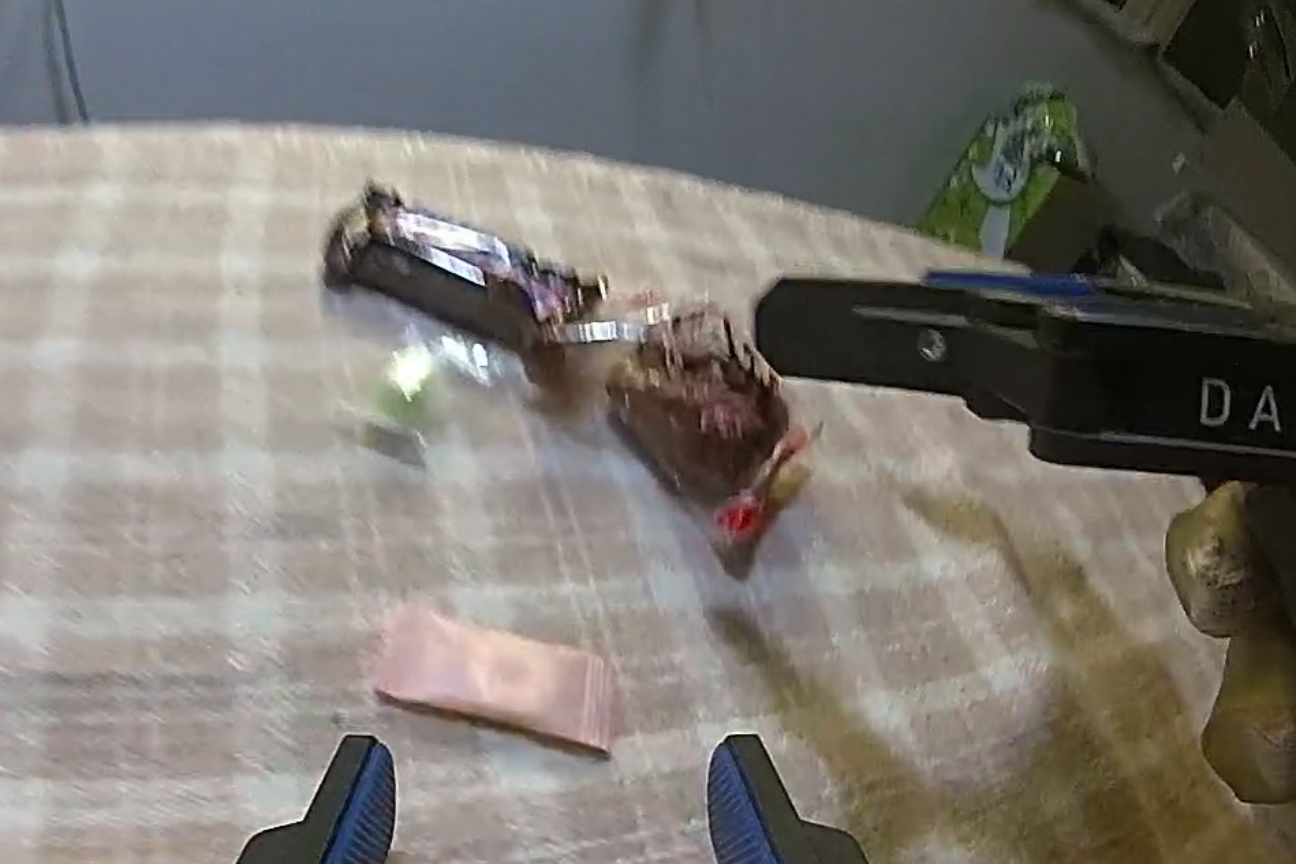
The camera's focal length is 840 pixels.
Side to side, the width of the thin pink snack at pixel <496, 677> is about 0.018 meters.
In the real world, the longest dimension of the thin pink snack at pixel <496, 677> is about 0.049 meters.
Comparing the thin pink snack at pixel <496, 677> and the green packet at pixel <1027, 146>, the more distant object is the green packet.
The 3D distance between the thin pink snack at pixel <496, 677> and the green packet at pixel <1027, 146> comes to 0.877 meters.
